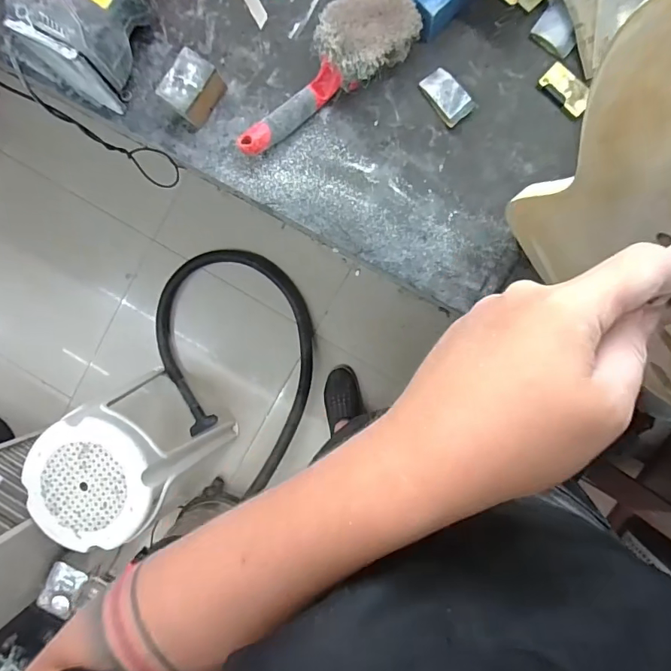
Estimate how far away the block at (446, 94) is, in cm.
59.6
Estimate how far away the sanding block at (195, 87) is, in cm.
61.5
